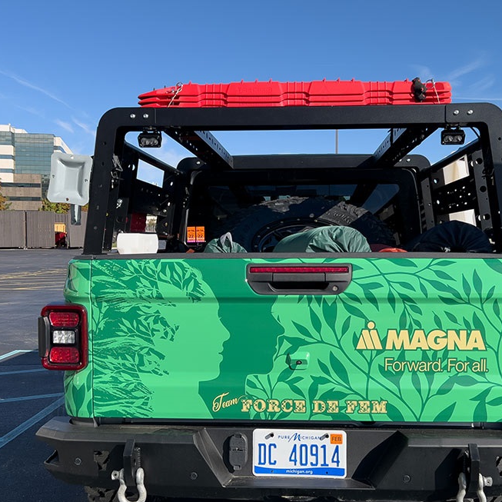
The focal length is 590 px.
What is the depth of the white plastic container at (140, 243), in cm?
307.4
